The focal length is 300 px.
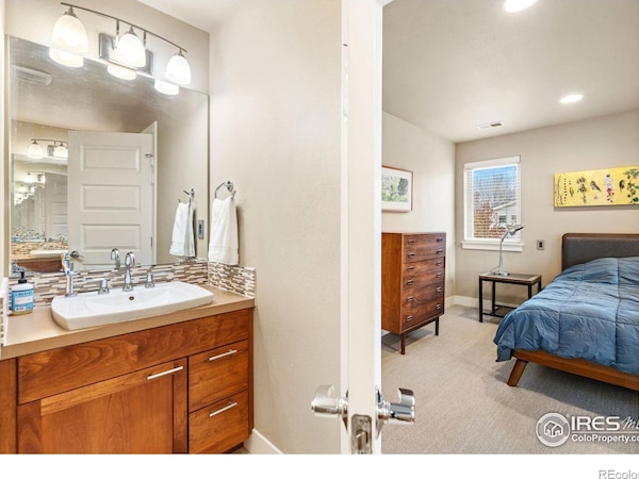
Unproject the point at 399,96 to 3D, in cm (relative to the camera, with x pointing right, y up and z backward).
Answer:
(76, 135, -283)

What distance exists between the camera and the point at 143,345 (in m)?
1.28

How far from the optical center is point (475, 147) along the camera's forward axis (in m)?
4.27

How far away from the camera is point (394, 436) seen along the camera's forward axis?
1786 mm

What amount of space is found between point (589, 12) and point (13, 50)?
295cm

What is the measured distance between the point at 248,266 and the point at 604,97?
139 inches

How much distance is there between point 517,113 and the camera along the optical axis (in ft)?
10.5

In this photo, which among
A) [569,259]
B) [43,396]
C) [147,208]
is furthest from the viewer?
[569,259]

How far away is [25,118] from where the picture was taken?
145 centimetres

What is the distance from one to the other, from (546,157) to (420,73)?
7.86 ft

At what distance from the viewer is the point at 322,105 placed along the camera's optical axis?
127cm

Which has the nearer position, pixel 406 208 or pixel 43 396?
pixel 43 396

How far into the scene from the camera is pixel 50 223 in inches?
60.2

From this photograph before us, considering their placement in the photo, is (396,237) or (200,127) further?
(396,237)

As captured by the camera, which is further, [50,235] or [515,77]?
[515,77]

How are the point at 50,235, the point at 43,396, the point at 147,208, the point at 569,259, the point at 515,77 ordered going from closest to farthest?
the point at 43,396 < the point at 50,235 < the point at 147,208 < the point at 515,77 < the point at 569,259

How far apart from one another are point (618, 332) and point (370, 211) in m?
2.30

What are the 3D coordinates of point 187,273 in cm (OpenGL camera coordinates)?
(-84, -22, -196)

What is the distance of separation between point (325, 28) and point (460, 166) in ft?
12.5

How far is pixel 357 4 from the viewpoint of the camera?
0.50 m

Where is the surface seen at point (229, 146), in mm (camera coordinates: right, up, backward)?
(-535, 556, -1811)

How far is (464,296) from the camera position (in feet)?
14.6

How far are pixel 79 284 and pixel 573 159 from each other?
188 inches
